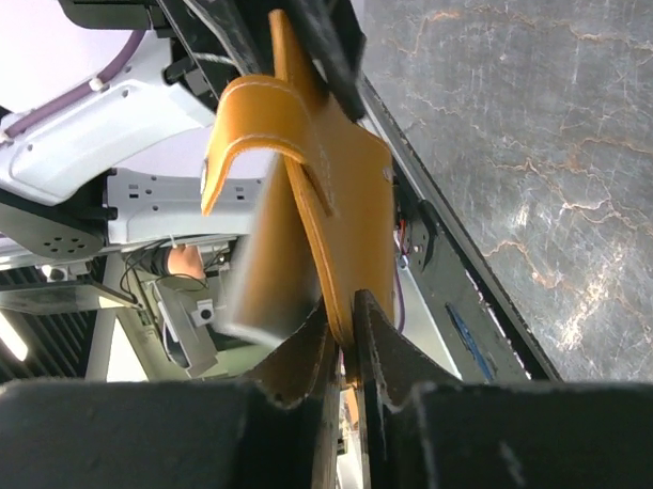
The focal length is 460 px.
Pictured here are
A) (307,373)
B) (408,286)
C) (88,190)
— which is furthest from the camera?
(408,286)

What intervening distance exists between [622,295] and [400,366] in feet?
0.744

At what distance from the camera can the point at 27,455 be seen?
0.032 m

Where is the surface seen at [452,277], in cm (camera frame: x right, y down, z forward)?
(13.2, 3.4, 47.6)

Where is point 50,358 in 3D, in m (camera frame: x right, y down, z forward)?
(-2.277, 0.943, 3.935)

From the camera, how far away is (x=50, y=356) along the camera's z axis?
3.945 m

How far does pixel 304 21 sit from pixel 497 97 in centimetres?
25.3

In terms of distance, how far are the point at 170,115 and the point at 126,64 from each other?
0.045 meters

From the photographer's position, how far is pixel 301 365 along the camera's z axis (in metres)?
0.085

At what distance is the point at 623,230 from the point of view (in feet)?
0.793

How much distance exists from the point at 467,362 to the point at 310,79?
0.395 meters

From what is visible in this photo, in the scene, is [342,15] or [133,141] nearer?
[342,15]

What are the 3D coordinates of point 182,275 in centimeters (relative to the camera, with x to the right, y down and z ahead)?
(-29.5, 6.5, 96.9)

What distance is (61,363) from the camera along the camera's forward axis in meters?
4.137

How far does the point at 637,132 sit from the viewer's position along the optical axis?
223 mm

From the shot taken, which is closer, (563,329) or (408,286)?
(563,329)

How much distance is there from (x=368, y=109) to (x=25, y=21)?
1.580 feet

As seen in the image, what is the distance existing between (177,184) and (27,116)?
0.146 meters

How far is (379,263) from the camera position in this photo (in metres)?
0.148

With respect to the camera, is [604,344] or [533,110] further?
[533,110]

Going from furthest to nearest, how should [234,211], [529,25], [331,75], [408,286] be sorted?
[408,286] > [234,211] > [529,25] > [331,75]

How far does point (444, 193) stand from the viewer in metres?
0.473

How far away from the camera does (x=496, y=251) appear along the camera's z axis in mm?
383
